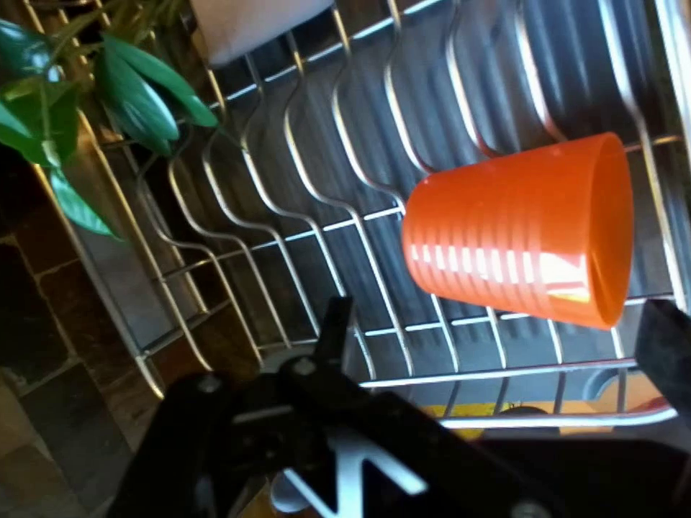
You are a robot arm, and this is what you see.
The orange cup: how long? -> Maybe 95 mm.
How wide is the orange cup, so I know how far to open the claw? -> 64 mm, roughly.
